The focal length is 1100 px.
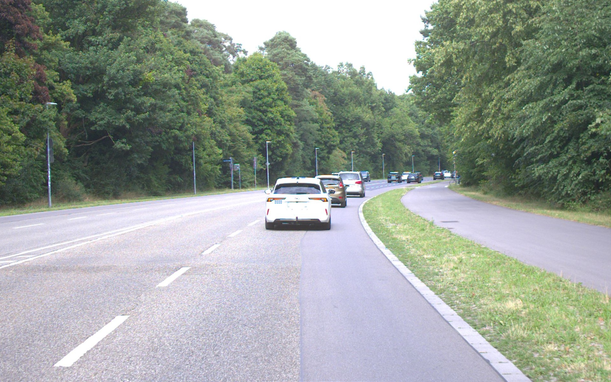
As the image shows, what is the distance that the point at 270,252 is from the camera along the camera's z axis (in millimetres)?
20783

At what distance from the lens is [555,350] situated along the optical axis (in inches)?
366

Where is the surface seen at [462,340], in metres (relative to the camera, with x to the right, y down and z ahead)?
(1.45, 1.36, 10.07)

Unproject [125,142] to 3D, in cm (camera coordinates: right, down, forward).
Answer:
(-1212, -326, 7380)

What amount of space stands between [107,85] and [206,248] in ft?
156

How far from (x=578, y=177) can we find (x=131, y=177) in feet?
142

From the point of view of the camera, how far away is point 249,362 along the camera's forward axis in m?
8.77

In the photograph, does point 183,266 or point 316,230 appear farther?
point 316,230

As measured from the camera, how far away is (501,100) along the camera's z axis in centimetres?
5002

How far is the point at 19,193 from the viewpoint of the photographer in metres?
54.0

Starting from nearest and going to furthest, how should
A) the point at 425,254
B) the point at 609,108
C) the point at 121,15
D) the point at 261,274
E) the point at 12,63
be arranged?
the point at 261,274 → the point at 425,254 → the point at 609,108 → the point at 12,63 → the point at 121,15

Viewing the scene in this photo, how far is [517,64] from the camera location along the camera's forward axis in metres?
47.0

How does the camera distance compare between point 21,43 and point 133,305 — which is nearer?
point 133,305

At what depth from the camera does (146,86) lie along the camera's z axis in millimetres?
68233

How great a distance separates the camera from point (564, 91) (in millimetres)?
38815

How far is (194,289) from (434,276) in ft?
12.7

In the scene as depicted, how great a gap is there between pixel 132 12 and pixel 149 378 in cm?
6409

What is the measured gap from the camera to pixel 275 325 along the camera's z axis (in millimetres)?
10884

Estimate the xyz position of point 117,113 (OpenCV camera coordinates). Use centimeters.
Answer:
(-1165, -476, 6798)

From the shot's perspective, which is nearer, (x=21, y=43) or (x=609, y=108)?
(x=609, y=108)

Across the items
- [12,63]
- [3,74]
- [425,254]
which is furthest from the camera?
[12,63]

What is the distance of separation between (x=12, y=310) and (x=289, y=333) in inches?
139

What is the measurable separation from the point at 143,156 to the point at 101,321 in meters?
61.9
